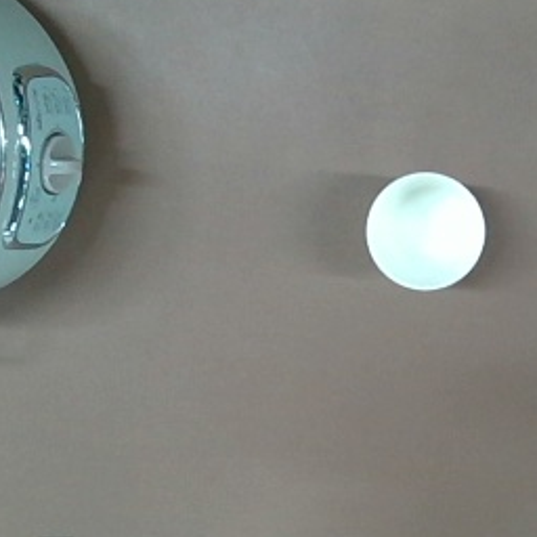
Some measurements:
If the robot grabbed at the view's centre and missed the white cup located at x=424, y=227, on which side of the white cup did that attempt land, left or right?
left
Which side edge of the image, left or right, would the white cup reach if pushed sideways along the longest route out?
left
